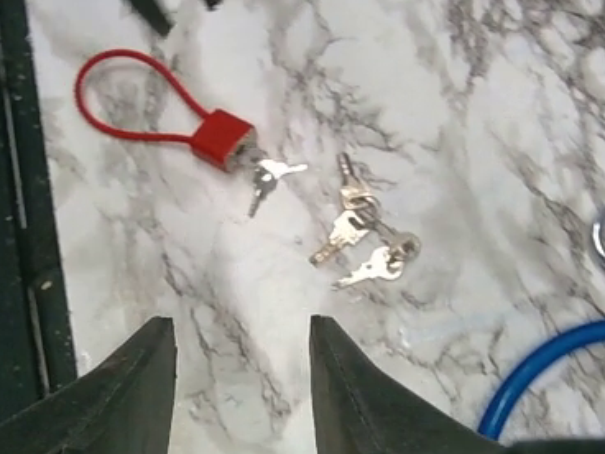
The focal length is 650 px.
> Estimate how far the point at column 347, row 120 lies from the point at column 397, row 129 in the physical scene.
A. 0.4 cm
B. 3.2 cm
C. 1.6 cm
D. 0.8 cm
B. 3.2 cm
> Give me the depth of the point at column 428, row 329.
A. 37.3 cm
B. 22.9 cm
A. 37.3 cm
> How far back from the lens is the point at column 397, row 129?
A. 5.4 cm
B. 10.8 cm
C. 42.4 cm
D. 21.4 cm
C. 42.4 cm
